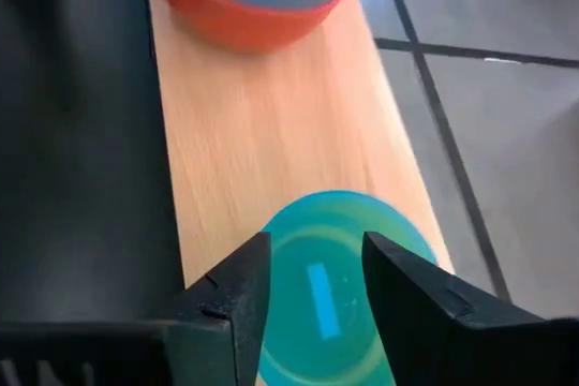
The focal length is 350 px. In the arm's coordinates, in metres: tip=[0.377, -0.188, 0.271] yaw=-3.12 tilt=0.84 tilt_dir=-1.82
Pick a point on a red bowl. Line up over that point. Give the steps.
Red bowl: pixel (252, 28)
Going straight down, the gripper lands at: (252, 305)
Offset right in the picture ≈ -0.022 m
Offset up in the picture ≈ 0.163 m
Picture right, in the arm's axes = (cos(yaw), sin(yaw)) = (cos(-3.12), sin(-3.12)) = (-1.000, -0.022)
Picture up, in the arm's axes = (-sin(yaw), cos(yaw)) = (0.022, -1.000)
Move = offset right × picture right + offset up × picture up = -0.022 × (-1.000, -0.022) + 0.163 × (0.022, -1.000) = (0.026, -0.163) m
Goal = tip + move = (0.377, -0.188) + (0.026, -0.163) = (0.403, -0.351) m
Distance to move = √(0.026² + (-0.163)²) = 0.165 m
Lined up to begin with (within 0.02 m)? 0.165 ≥ 0.02, so no
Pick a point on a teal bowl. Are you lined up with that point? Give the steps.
Teal bowl: pixel (323, 350)
Going straight down, the gripper lands at: (252, 305)
Offset right in the picture ≈ 0.045 m
Offset up in the picture ≈ -0.025 m
Picture right, in the arm's axes = (cos(yaw), sin(yaw)) = (cos(-3.12), sin(-3.12)) = (-1.000, -0.022)
Picture up, in the arm's axes = (-sin(yaw), cos(yaw)) = (0.022, -1.000)
Move = offset right × picture right + offset up × picture up = 0.045 × (-1.000, -0.022) + (-0.025) × (0.022, -1.000) = (-0.046, 0.024) m
Goal = tip + move = (0.377, -0.188) + (-0.046, 0.024) = (0.331, -0.164) m
Distance to move = √((-0.046)² + 0.024²) = 0.052 m
Lined up (within 0.02 m)? 0.052 ≥ 0.02, so no
